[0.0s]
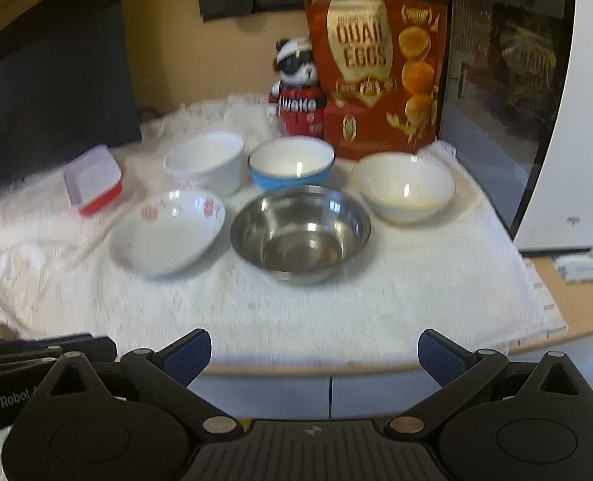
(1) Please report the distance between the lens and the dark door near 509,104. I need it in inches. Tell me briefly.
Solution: It's 14.1 inches away.
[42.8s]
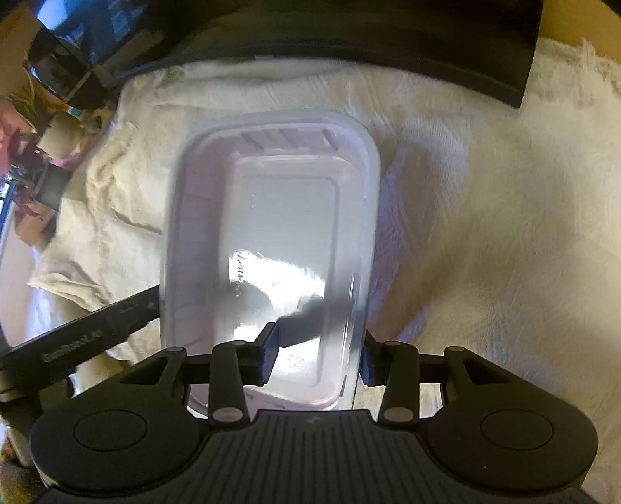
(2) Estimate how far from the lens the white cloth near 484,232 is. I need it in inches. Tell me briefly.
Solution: The depth is 8.5 inches.
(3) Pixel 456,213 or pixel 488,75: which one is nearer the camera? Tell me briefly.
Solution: It looks like pixel 488,75 is nearer.
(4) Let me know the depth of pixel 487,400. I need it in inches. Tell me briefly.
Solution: It's 2.2 inches away.
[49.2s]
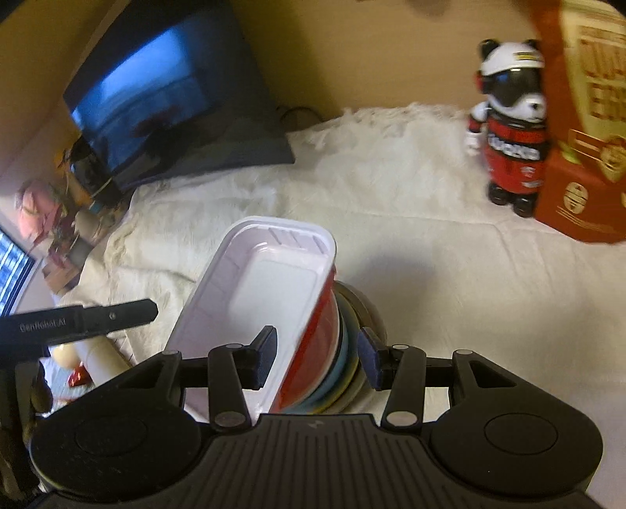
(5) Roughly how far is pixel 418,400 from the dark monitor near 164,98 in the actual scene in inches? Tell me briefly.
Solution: Around 24.0 inches.
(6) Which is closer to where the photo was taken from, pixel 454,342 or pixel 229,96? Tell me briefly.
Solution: The closer one is pixel 454,342.
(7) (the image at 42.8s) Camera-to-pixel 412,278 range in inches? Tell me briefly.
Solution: Depth: 8.5 inches.
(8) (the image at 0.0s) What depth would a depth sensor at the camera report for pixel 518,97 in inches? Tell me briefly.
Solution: Its depth is about 13.0 inches.
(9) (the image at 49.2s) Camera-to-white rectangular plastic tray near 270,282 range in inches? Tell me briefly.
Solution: Roughly 10.3 inches.
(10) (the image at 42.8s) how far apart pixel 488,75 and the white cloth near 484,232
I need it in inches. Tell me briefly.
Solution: My estimate is 5.1 inches.
